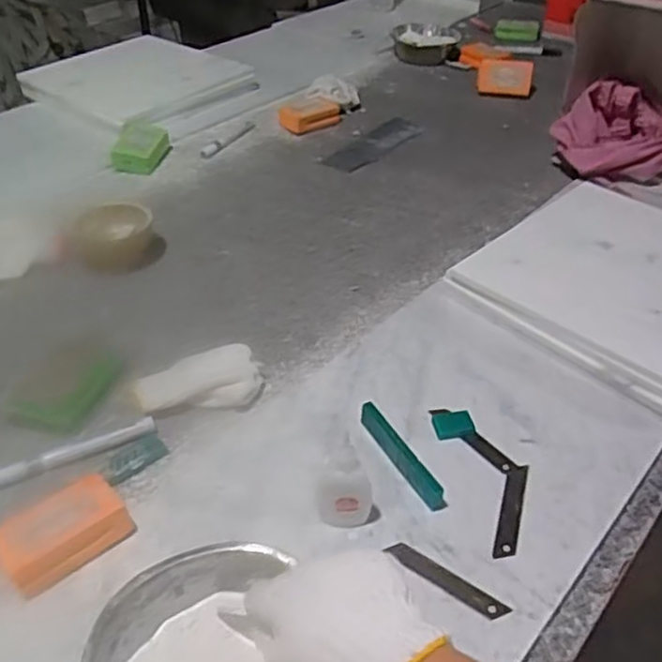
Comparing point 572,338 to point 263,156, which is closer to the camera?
point 572,338

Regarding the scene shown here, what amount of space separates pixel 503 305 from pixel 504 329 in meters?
0.034

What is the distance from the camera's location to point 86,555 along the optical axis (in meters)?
0.521

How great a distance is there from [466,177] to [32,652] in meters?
0.829

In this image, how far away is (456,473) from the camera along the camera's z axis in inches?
23.71

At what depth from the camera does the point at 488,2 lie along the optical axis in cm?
166.9

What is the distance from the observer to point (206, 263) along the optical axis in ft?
2.802

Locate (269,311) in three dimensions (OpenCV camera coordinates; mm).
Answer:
(-71, -22, 793)

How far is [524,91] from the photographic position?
1.240m

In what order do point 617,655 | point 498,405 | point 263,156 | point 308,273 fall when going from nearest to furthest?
1. point 498,405
2. point 308,273
3. point 263,156
4. point 617,655

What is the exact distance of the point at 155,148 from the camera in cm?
104.1

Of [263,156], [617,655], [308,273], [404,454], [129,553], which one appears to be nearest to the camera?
[129,553]

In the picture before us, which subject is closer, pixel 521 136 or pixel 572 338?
pixel 572 338

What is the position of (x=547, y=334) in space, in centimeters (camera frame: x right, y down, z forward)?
(22.9, 0.3, 73.1)

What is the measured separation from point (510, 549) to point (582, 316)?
295 millimetres

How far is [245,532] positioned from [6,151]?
0.811m

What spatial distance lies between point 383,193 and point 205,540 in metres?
0.605

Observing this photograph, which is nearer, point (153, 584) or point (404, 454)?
point (153, 584)

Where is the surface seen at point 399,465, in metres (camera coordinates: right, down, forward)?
(0.060, 0.116, 0.597)

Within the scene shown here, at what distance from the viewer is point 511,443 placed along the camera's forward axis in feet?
2.067

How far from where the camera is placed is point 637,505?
1.942ft

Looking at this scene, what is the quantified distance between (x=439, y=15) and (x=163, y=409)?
142.8 centimetres

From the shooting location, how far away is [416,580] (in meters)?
0.515
